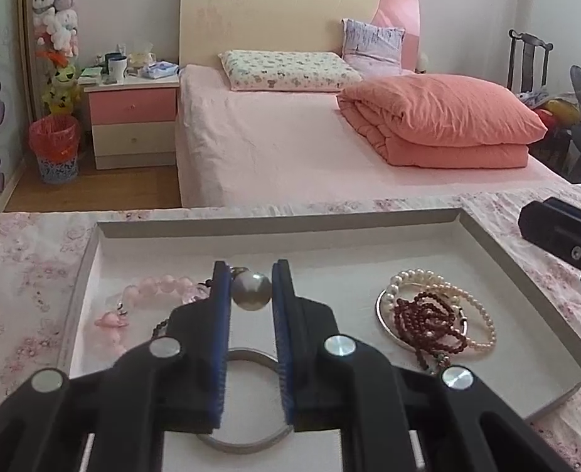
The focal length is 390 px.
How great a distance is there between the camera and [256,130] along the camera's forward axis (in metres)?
1.30

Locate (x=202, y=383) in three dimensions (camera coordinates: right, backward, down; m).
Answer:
(-0.017, -0.072, 0.030)

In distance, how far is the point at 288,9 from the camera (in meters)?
1.86

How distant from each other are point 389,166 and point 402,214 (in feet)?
3.06

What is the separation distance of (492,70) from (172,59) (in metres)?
2.48

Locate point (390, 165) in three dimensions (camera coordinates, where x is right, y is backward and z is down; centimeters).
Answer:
(32.9, -121.5, -22.2)

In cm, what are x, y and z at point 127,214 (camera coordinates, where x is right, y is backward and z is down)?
(-15.1, -33.5, -1.7)

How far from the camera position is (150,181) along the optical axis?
1.77m

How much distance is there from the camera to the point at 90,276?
237 millimetres

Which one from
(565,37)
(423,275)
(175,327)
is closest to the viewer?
(175,327)

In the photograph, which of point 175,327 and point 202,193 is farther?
point 202,193

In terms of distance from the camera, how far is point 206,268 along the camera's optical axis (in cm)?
28.7

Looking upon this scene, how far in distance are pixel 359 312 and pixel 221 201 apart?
0.73 metres

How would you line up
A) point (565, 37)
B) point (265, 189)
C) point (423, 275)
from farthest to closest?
point (565, 37) > point (265, 189) > point (423, 275)

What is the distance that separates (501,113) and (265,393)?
1.35 meters

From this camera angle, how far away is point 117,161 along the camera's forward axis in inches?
70.83

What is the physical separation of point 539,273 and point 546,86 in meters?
2.81

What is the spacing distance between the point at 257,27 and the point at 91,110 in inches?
39.13

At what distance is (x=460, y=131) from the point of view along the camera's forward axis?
1.14 meters

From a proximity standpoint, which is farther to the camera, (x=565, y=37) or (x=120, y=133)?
(x=565, y=37)

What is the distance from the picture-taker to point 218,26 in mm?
1801

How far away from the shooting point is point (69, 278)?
10.18 inches

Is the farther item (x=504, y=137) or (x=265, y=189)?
(x=504, y=137)
